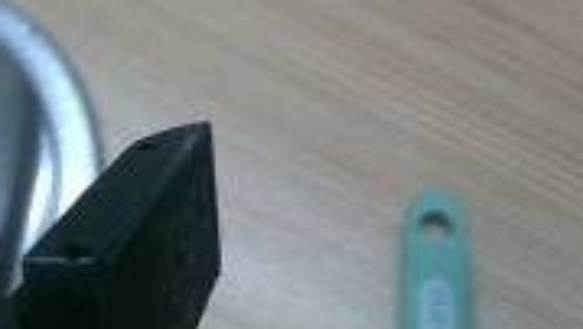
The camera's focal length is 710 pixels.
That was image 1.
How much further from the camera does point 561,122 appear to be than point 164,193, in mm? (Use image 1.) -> 85
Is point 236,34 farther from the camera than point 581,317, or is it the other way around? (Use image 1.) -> point 236,34
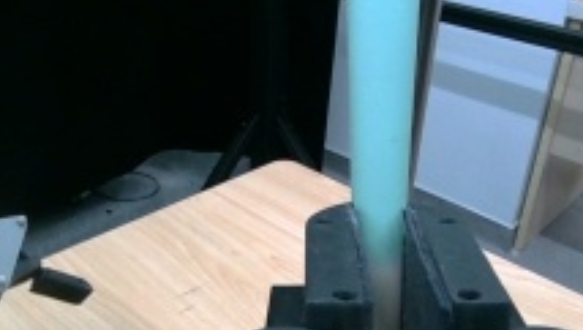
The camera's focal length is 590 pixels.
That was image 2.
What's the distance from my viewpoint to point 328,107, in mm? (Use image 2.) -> 1751
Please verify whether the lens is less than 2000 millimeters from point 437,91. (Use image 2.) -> Yes
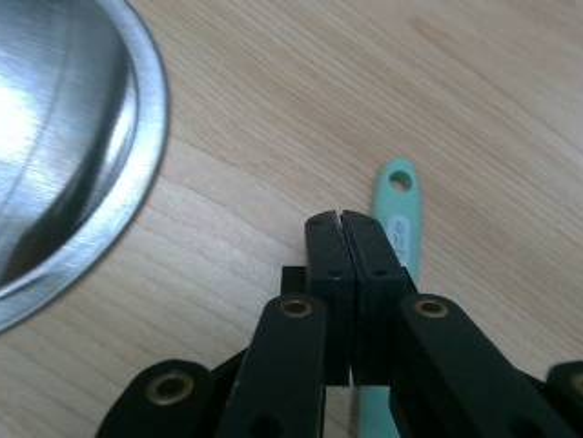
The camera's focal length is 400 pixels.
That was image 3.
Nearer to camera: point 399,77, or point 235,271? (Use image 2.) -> point 399,77
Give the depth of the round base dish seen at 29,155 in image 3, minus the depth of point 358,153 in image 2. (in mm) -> 30
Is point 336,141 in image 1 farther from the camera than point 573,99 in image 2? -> No
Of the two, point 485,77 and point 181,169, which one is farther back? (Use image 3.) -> point 485,77
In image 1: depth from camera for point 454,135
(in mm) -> 169
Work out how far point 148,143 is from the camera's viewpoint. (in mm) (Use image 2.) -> 1743
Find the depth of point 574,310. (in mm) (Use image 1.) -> 149
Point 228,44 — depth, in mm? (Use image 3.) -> 145
